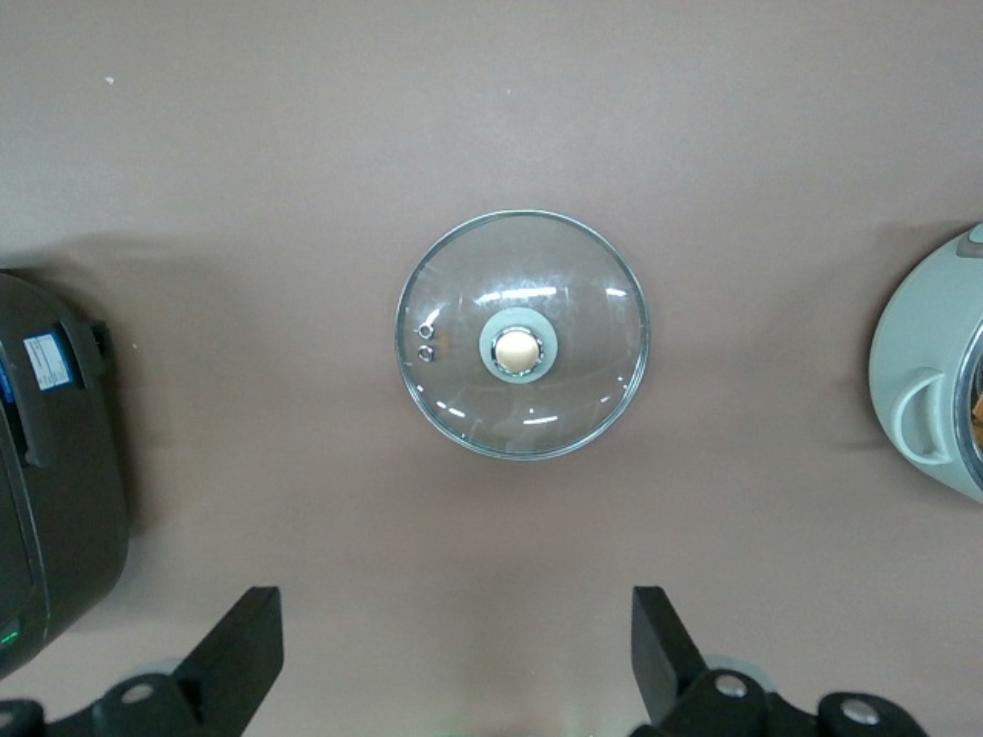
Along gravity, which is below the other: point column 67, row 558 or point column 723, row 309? point column 723, row 309
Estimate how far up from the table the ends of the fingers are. 0.414 meters
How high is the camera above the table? 0.559 meters
